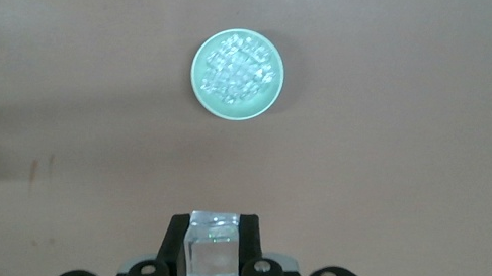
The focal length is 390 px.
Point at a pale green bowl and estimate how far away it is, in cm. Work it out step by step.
Position in the image: (208, 74)
Endpoints: (191, 74), (283, 74)
Size in pixels = 283 - 191 = 92 px
Real size: about 13.6 cm
Depth = focal length * real size / size in pixels = 390 * 13.6 / 92 = 57.7 cm
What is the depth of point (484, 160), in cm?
63.8
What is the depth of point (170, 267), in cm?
12.3
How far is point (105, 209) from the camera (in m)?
0.67
